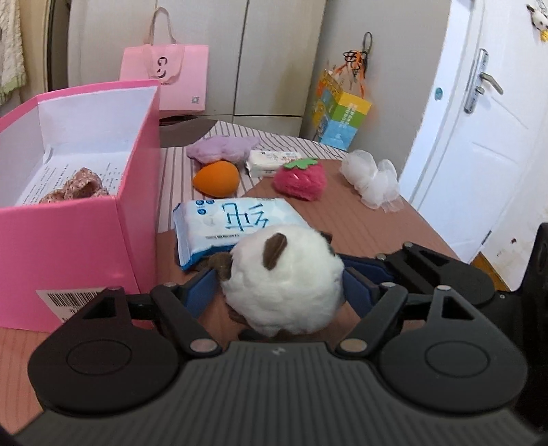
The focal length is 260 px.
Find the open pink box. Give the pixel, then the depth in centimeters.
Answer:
(103, 213), 8.2 centimeters

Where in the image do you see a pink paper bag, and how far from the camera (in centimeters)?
(166, 77), 72.3 centimeters

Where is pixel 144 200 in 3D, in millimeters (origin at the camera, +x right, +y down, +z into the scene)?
(-84, -7, 148)

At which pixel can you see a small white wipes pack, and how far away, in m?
(271, 163), 0.334 m

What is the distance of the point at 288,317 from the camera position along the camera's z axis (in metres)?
0.125

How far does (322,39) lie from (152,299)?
124.0 cm

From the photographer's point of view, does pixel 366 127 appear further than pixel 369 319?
Yes

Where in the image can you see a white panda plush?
(284, 285)

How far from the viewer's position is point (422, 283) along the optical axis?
0.137m

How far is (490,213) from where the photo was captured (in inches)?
37.70

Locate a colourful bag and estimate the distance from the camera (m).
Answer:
[339,117], 0.745 m

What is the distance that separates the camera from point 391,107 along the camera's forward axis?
26.25 inches

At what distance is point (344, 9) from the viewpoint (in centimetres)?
79.2

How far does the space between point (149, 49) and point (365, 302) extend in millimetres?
962

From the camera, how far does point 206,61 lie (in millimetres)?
757

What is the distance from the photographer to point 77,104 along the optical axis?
0.818ft

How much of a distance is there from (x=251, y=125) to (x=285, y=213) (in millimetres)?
942

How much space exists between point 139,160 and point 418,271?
0.198 metres

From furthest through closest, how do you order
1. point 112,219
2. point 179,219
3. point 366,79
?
point 366,79 > point 179,219 > point 112,219

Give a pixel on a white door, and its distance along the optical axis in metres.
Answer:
(480, 137), 0.647 metres

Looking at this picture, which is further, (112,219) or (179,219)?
(179,219)

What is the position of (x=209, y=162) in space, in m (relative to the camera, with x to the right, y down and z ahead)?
(-0.073, -0.054, 0.269)

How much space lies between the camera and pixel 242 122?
1077 mm
